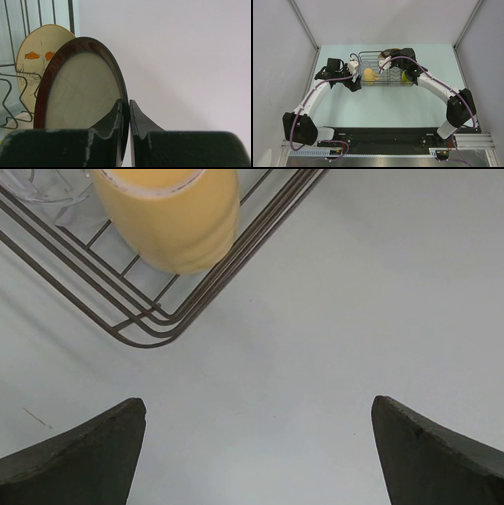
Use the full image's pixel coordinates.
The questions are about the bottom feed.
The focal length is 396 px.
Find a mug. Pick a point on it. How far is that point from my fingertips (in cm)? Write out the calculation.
Where the fingertips would meet: at (256, 403), depth ≈ 14.9 cm
Mug: at (166, 192), depth ≈ 18.3 cm
Forward = object depth − fingertip depth = 18.3 − 14.9 = 3.4 cm
Right of the fingertips ≈ -4.2 cm
Down from the fingertips ≈ -9.4 cm
Total distance = √(forward² + right² + down²) = √(3.4² + (-4.2)² + (-9.4)²) = 10.8 cm
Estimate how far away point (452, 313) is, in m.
0.326
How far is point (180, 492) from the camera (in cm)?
31.2
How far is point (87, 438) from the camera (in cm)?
10.4
